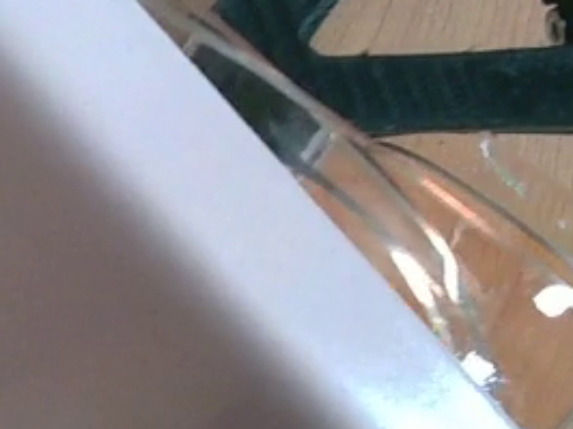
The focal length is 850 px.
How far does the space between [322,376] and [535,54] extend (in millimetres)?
61

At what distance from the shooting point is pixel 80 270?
0.070 meters

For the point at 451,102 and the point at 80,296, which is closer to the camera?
the point at 80,296

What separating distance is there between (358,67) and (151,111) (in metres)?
0.051

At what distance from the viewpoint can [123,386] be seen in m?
0.079

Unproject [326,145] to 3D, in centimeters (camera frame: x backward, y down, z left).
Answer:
(-11.0, -0.9, -0.5)

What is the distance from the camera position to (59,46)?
0.200ft

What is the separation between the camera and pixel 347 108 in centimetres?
11.2

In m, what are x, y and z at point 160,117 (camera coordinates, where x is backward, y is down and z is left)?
(-0.064, -0.007, 0.010)

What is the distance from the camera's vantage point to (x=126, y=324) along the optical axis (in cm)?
7.1

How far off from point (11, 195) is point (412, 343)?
0.036 m

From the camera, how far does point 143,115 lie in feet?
0.208

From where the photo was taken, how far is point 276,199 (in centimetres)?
6.8

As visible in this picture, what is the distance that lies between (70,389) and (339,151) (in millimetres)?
46

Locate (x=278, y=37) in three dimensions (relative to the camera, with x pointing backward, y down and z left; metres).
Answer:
(-0.110, -0.022, 0.001)

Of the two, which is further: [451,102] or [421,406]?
[451,102]

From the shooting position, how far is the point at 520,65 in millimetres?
110

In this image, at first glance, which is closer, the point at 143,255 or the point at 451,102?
the point at 143,255

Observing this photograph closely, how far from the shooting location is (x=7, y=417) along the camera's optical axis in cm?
10.3

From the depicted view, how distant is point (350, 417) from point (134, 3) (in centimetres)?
3.6

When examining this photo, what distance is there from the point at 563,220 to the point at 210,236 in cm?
20.6
